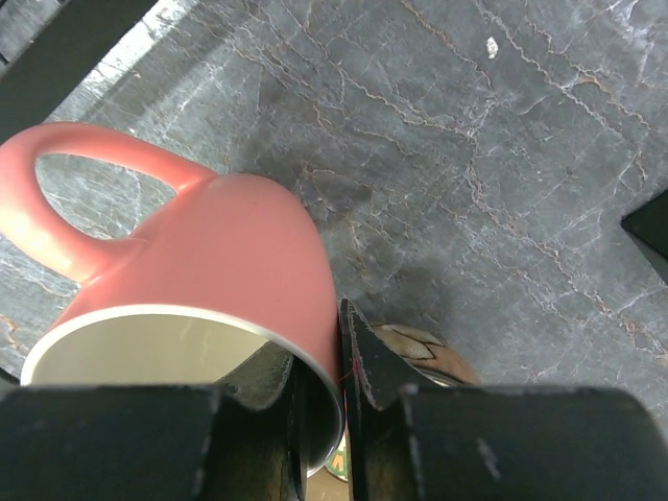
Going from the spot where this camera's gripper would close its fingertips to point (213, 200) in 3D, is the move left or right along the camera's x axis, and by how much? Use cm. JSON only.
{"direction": "left", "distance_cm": 3.5}

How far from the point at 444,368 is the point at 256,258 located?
0.114m

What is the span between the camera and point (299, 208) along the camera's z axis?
157 mm

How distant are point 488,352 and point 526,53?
171 mm

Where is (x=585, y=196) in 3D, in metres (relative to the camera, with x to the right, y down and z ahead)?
(0.128, -0.028, 0.204)

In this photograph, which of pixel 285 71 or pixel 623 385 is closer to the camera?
pixel 285 71

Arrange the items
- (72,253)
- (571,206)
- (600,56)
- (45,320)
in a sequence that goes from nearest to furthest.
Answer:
(72,253), (600,56), (571,206), (45,320)

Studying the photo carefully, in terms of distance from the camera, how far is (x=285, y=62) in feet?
0.582

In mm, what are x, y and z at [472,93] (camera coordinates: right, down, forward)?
(63, -71, 182)

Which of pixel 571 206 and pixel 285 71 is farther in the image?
pixel 571 206

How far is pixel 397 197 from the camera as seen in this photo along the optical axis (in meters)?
0.207

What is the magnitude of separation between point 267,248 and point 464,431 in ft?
0.294

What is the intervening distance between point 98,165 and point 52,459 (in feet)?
0.676

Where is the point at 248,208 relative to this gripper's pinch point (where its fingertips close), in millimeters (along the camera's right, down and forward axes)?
(-24, -34, -20)

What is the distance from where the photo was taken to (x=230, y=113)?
7.44 inches

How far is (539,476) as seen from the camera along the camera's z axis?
1.16 inches

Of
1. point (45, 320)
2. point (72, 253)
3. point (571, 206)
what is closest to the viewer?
point (72, 253)

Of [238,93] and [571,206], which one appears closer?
[238,93]

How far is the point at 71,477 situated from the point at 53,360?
90 millimetres

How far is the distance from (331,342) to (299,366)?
2.7cm

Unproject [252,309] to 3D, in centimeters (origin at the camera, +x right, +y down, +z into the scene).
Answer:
(-1.8, 1.3, 9.4)

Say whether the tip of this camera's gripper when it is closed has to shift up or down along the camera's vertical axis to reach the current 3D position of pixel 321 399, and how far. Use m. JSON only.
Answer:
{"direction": "down", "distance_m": 0.019}

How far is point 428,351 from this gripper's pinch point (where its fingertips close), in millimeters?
66

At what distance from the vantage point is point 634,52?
17.2 cm

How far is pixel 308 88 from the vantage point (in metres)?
0.183

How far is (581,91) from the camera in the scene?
0.590 feet

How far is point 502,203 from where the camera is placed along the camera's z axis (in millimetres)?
207
